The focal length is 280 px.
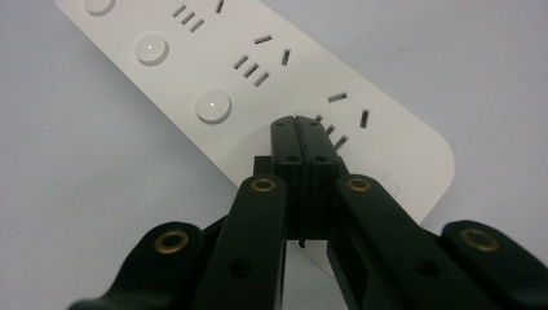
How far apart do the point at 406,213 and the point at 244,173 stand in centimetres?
6.3

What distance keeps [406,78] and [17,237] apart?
0.722ft

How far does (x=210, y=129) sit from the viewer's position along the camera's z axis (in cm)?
11.9

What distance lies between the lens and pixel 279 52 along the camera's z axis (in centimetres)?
12.4

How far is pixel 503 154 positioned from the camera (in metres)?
0.131

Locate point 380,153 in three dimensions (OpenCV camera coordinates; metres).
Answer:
(0.041, -0.001, 0.108)

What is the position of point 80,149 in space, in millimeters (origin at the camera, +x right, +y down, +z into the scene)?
(-108, -3, 156)

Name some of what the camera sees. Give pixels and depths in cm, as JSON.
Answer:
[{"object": "power strip", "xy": [259, 97], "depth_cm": 12.0}]

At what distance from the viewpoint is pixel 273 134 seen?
0.310ft

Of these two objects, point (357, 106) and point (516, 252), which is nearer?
point (516, 252)

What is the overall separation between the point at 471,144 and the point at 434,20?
72 mm

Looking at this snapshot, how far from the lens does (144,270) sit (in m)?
0.053

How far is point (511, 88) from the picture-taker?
139mm

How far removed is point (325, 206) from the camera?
0.272 ft

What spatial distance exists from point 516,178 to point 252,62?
13.1cm

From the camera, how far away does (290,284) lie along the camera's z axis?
0.413ft

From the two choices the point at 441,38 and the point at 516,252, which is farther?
the point at 441,38

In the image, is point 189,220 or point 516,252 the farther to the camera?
point 189,220
